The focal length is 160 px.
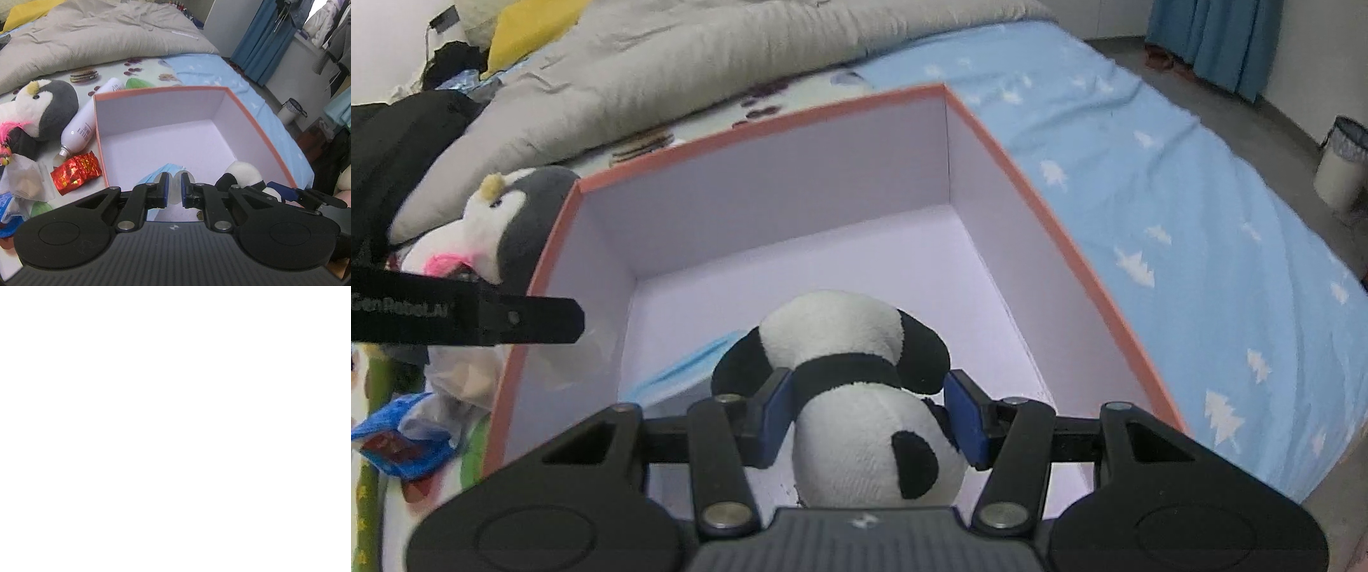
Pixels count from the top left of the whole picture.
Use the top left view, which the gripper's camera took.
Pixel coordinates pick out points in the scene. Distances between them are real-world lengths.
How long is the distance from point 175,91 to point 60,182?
28.8 centimetres

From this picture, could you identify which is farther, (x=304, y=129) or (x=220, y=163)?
(x=304, y=129)

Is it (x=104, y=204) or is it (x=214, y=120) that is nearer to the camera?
(x=104, y=204)

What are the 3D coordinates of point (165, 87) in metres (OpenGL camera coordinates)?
(-0.019, 0.098, -0.308)

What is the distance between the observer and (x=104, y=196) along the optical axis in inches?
3.35

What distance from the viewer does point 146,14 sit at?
788 millimetres

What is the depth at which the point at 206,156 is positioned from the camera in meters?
0.382

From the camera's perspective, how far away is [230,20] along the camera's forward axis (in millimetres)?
1541

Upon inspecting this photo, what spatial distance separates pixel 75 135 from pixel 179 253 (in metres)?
0.299

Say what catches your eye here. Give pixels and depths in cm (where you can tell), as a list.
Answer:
- pale-blue face mask (154, 176)
- clear soft pouch (173, 193)
- glossy white bottle (83, 129): 28.4 cm
- crinkly red foil packet (76, 173): 25.8 cm
- fuzzy grey-and-white penguin plush (44, 110): 22.6 cm
- rumpled beige duvet (98, 32): 43.5 cm

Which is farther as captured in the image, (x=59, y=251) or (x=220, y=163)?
(x=220, y=163)

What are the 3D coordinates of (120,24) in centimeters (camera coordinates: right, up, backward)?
(-21.7, 44.9, -50.8)

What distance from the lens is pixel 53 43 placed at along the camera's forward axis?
1.236 feet

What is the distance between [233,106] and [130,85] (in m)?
0.292

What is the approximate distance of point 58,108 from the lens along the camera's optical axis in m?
0.251

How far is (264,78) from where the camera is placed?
1.932m

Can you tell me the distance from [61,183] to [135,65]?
17.43 inches

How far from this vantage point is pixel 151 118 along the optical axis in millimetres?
354
